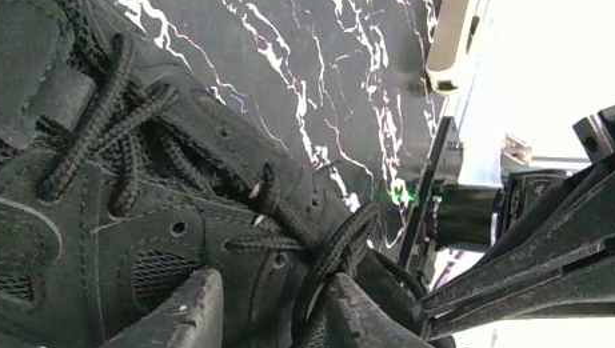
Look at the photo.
Taking 70 millimetres as the threshold, is the surface at column 76, row 2 beyond it from the camera? Return a boolean. -> True
Find the distance between the surface at column 260, row 56 and the camera. Tell me briefly. -> Maybe 299 millimetres.
How far apart, point to point, are the surface at column 238, row 227 and the surface at column 392, row 39? Answer in a sentence. -> I get 345 millimetres.
Find the real distance, not the image one, between the surface at column 191, row 340 and the surface at column 260, row 56. Tell me briefly. -> Straight line: 224 millimetres.
Give me the direct distance from the surface at column 496, row 82 to the surface at column 264, row 327. Answer in a sentence. -> They're about 704 millimetres apart.
Let me know the depth of the surface at column 496, row 82. Tell me briefly. -> 782 millimetres.
What's the camera depth reading for the surface at column 264, row 327? Tell me briefly. -> About 147 millimetres from the camera.
What's the camera depth reading for the surface at column 392, row 39? Answer in a sentence. -> The surface at column 392, row 39 sits about 453 millimetres away.
